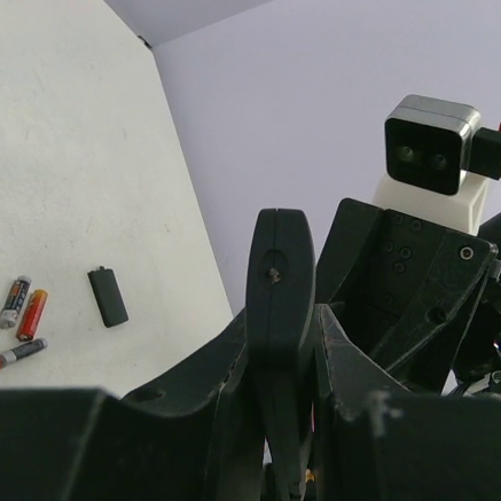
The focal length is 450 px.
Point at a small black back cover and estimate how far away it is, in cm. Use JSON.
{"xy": [103, 281], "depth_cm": 44.0}
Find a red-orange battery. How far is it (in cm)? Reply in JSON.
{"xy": [31, 316], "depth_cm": 32.7}
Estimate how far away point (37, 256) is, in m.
0.366
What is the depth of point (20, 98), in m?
0.410
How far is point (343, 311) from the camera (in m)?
0.226
